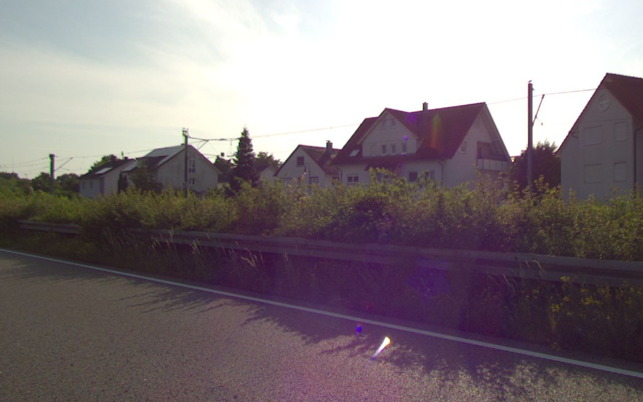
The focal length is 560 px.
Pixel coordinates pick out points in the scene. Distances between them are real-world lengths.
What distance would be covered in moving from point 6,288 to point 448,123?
46.5 m

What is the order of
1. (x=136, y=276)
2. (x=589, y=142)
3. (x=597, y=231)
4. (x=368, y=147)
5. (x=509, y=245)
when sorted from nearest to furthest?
(x=597, y=231) < (x=509, y=245) < (x=136, y=276) < (x=589, y=142) < (x=368, y=147)

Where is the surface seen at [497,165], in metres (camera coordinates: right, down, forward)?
(17.55, -3.47, 53.41)

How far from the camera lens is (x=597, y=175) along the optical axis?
38848mm

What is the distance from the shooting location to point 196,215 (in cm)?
1273

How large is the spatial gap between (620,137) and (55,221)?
35.2m

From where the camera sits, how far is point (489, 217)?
6835 millimetres

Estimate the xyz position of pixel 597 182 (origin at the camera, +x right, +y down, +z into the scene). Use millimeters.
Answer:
(20297, -1281, 38735)

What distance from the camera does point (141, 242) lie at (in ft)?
42.7

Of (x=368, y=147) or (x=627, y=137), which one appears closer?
(x=627, y=137)

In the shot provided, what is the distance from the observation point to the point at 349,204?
10588 millimetres

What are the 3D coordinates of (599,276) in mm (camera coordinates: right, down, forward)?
(2899, 768, 5523)

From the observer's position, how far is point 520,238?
263 inches

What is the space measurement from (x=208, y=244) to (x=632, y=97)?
36215 millimetres

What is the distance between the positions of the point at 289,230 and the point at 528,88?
18.3m

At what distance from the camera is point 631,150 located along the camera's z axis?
118ft

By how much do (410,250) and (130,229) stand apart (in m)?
8.38

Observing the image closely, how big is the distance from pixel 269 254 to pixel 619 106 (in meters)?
35.2

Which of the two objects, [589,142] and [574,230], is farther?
[589,142]

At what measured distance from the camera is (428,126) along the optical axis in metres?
54.0

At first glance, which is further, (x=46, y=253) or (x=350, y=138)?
(x=350, y=138)

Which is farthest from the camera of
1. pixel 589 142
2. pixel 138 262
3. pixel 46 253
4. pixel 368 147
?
pixel 368 147

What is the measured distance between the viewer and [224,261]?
10605 mm
